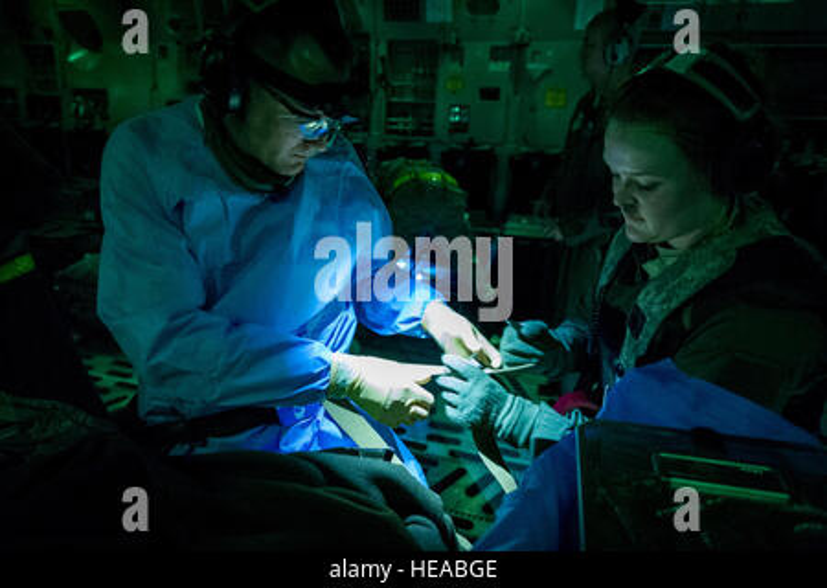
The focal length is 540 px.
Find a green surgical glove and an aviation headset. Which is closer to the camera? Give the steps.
Green surgical glove: at (497, 407), depth: about 83.9 cm
Aviation headset: at (745, 111), depth: about 67.8 cm
Depths: 67.8 < 83.9
Closer: aviation headset
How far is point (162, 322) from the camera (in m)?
0.709
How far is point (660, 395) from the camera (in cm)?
53.9
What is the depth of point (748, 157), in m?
0.682
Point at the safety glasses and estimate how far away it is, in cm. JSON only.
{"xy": [307, 122], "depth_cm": 73.9}
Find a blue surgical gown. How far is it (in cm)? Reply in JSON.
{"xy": [237, 282], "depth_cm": 80.5}
